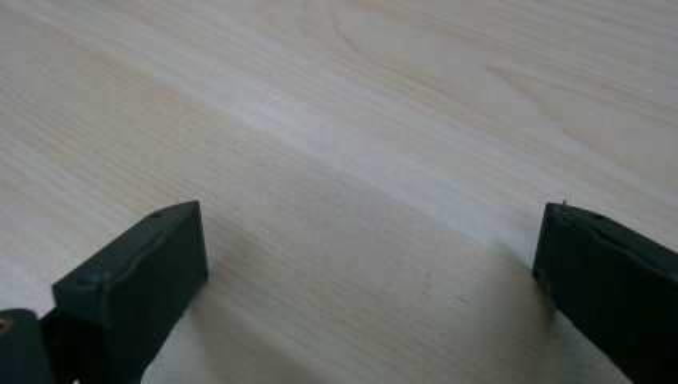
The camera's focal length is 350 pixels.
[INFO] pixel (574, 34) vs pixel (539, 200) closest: pixel (539, 200)
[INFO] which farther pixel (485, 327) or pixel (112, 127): pixel (112, 127)
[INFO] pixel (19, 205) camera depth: 110 millimetres
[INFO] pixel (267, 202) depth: 110 millimetres
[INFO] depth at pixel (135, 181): 113 millimetres
